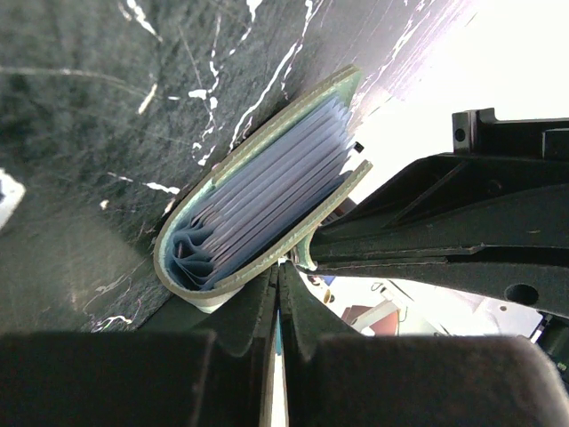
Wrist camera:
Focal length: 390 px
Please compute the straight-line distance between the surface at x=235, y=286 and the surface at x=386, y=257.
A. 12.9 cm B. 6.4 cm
B. 6.4 cm
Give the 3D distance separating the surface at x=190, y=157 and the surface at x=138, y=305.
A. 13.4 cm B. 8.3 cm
B. 8.3 cm
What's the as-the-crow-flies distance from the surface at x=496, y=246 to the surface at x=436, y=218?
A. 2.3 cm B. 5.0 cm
A. 2.3 cm
